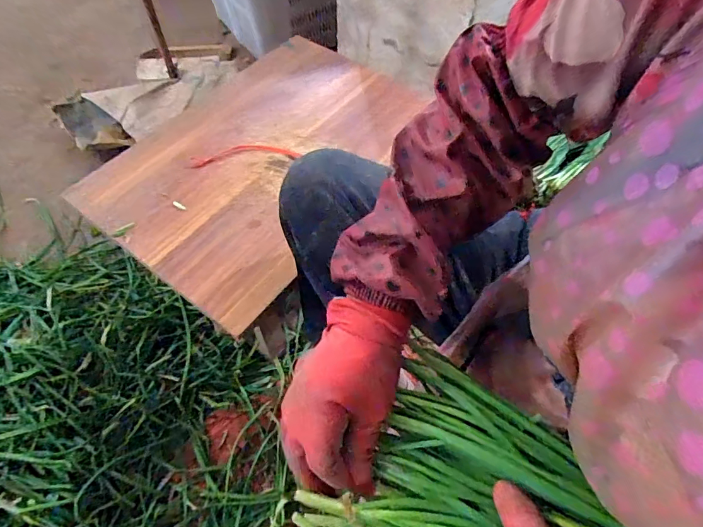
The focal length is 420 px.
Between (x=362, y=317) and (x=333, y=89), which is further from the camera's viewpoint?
(x=333, y=89)

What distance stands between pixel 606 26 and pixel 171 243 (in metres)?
0.545

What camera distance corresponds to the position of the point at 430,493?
28.3 centimetres

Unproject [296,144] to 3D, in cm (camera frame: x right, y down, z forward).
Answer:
(-9.3, -20.0, 69.9)

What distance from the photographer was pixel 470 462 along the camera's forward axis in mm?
291

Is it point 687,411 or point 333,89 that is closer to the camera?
point 687,411

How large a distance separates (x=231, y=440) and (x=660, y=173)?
0.700 metres

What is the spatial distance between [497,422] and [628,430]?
0.092 m

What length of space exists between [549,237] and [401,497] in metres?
0.199

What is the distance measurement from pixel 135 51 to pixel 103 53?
97 mm

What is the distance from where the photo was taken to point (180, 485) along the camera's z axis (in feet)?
2.146

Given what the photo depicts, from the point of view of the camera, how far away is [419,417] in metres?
0.309

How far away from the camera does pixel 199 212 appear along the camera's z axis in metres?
0.626

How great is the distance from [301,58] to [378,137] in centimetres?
26.2

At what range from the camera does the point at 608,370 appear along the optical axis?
214 mm

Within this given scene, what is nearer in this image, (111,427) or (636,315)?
(636,315)

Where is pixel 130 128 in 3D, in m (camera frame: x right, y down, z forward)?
(-0.564, -0.344, 1.070)

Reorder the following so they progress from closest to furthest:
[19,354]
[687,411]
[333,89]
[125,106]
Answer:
[687,411] < [19,354] < [333,89] < [125,106]

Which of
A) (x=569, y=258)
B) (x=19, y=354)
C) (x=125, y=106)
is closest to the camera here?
(x=569, y=258)

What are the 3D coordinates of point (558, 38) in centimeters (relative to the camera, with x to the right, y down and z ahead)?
(12.6, -13.7, 25.5)

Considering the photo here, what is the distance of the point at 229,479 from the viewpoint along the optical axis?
0.664m

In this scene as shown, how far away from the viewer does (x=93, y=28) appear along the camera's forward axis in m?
1.205

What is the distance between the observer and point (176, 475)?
25.99 inches
